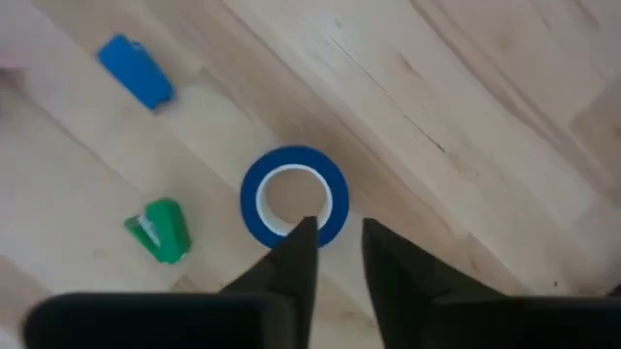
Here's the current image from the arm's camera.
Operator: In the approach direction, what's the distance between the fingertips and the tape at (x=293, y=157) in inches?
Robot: 3 inches
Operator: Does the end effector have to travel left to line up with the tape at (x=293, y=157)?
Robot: yes
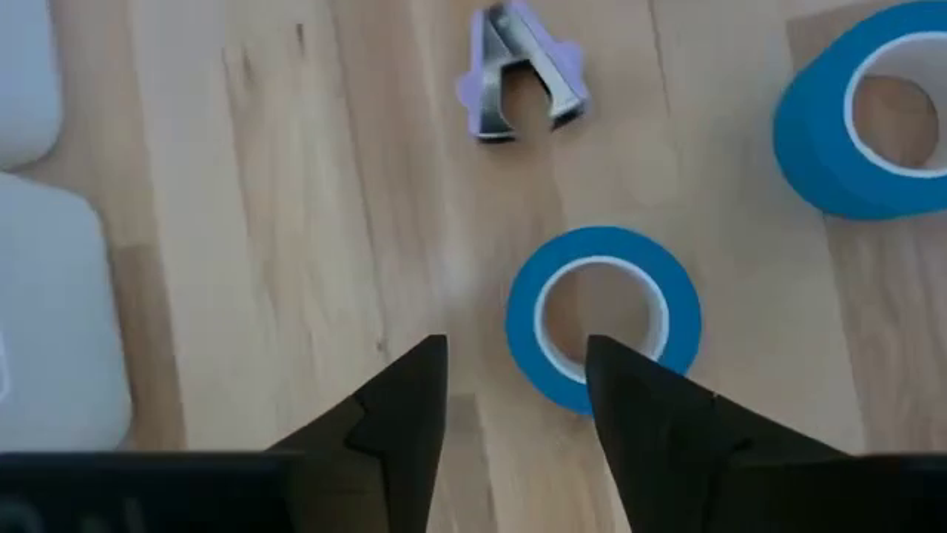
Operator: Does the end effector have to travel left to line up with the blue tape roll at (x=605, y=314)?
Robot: no
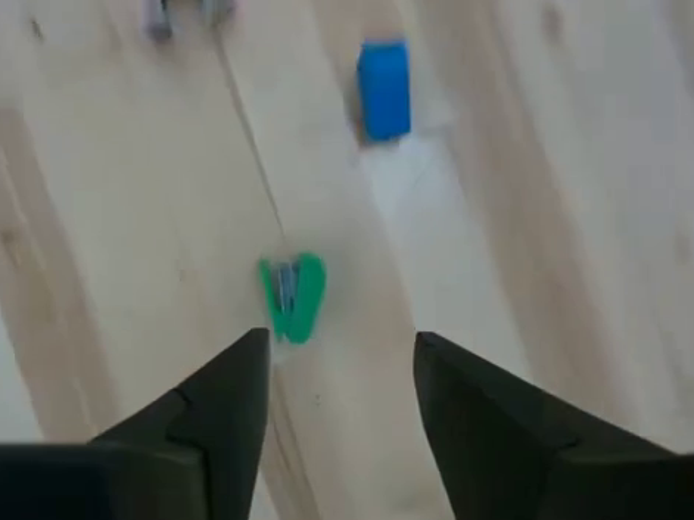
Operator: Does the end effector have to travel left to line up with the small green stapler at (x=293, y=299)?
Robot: yes
